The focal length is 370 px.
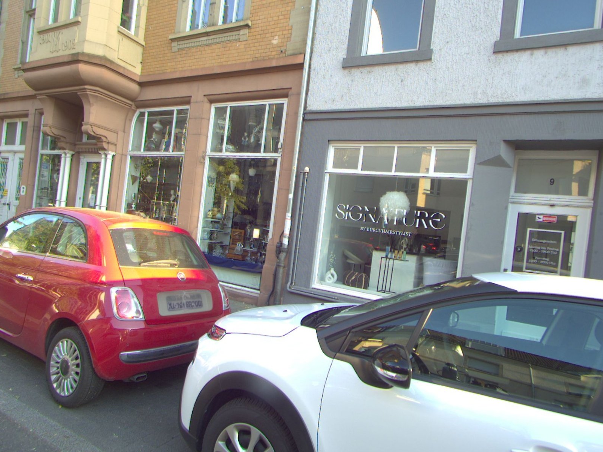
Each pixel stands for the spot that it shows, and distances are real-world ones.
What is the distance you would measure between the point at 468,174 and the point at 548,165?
3.90ft

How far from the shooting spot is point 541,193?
18.3 ft

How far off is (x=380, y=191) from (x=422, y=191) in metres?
1.13

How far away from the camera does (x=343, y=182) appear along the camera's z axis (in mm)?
7829

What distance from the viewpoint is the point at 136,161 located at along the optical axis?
9.44 metres

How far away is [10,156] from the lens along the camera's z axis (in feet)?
39.5

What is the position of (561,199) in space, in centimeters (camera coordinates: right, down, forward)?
(375, -37, 545)

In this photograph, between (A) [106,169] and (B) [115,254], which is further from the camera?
(A) [106,169]

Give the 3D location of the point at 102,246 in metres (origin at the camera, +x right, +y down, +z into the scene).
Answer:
(-1.66, 0.17, 3.07)

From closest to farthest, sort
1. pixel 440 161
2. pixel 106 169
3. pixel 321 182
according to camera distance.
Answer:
pixel 440 161, pixel 321 182, pixel 106 169

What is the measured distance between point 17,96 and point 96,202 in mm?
4454

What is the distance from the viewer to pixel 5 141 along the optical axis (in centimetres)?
1232

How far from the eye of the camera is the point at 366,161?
6.41 meters

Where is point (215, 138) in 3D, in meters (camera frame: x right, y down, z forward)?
(-1.90, -1.86, 8.21)

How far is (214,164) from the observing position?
8288 mm

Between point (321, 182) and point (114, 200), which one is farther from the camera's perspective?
point (114, 200)

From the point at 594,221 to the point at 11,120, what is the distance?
15509 millimetres

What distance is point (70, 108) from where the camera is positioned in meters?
9.43

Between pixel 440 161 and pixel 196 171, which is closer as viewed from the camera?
pixel 440 161

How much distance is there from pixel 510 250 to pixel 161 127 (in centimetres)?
796

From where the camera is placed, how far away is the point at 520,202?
5.66 metres

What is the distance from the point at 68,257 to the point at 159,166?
12.9 m

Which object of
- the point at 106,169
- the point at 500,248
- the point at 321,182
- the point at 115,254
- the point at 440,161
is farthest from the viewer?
the point at 106,169
